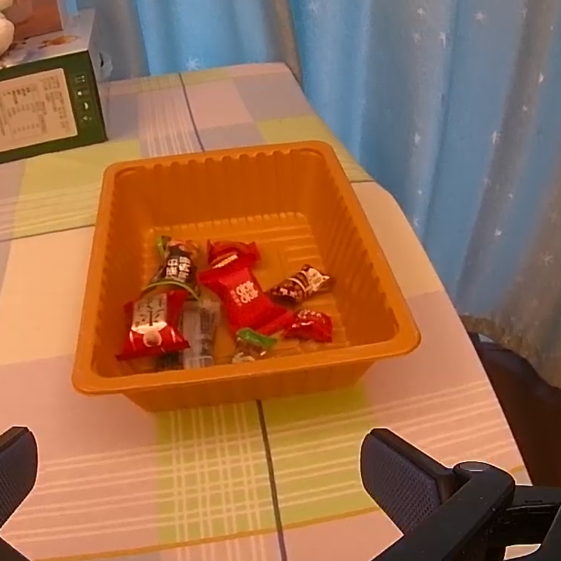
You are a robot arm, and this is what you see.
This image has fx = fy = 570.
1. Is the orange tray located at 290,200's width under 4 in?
no
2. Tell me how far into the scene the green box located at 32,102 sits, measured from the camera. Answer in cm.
64.5 cm
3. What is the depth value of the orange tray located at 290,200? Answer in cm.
53.4 cm
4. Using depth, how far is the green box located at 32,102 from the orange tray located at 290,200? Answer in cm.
34.6 cm
